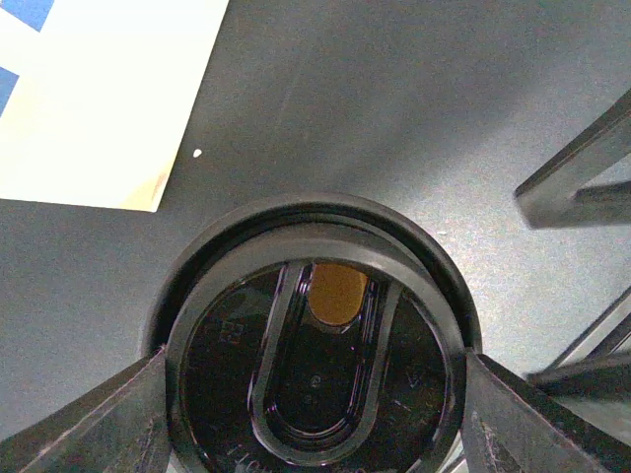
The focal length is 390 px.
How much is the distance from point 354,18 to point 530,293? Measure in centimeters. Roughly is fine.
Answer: around 18cm
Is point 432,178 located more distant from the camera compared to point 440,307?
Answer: yes
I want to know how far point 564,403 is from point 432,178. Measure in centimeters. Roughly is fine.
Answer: around 15cm
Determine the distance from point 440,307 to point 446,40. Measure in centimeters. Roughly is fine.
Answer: around 17cm
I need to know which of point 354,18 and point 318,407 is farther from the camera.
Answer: point 354,18
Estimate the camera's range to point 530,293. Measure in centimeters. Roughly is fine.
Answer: around 22cm
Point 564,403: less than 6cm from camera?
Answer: no
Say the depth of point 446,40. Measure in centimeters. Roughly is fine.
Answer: around 20cm
